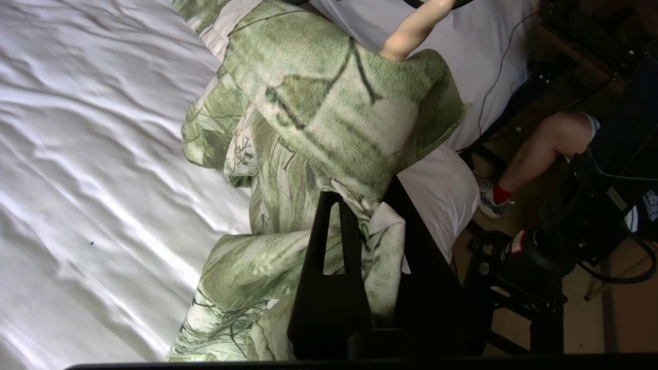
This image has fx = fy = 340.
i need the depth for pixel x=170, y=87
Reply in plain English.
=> Looks like 474 millimetres.
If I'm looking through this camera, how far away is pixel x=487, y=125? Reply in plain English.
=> Close to 1194 millimetres.
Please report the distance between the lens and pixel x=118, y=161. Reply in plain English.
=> 386 millimetres from the camera.
